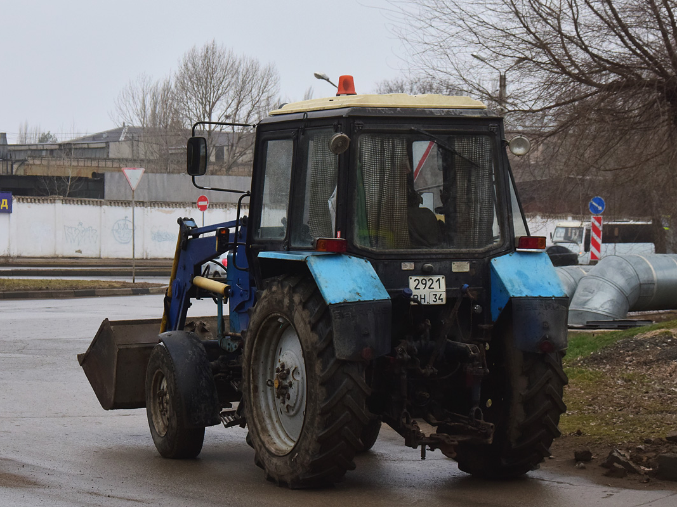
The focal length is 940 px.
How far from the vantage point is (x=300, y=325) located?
5446mm

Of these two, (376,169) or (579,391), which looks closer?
(376,169)

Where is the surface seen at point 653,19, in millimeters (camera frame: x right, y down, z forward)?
(5425, -4022, 16128)

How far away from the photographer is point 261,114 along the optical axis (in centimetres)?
5879

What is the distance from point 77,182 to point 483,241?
5911 centimetres

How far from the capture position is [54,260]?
131 feet

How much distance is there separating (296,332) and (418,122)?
1532 millimetres

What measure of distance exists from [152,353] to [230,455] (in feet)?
3.19

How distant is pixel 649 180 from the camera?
692 inches

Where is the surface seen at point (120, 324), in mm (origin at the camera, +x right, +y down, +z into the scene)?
(-1846, 600, 7965)

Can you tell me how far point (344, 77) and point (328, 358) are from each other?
7.44 ft

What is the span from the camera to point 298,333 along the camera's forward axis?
548 cm

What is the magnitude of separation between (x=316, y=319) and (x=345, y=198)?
805 mm

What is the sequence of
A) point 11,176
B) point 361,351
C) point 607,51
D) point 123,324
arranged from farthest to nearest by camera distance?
point 11,176 → point 607,51 → point 123,324 → point 361,351

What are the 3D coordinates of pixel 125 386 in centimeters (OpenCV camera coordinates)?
(-170, 106, 750)

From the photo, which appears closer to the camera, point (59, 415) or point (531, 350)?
point (531, 350)

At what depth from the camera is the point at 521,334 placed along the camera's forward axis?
5.60 m

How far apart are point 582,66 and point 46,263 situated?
26185 millimetres

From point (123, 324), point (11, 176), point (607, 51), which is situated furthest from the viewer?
point (11, 176)

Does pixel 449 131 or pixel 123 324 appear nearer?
pixel 449 131

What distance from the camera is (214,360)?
24.2 feet

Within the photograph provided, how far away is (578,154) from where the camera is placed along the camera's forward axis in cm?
1715

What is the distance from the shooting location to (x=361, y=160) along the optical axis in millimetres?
5769
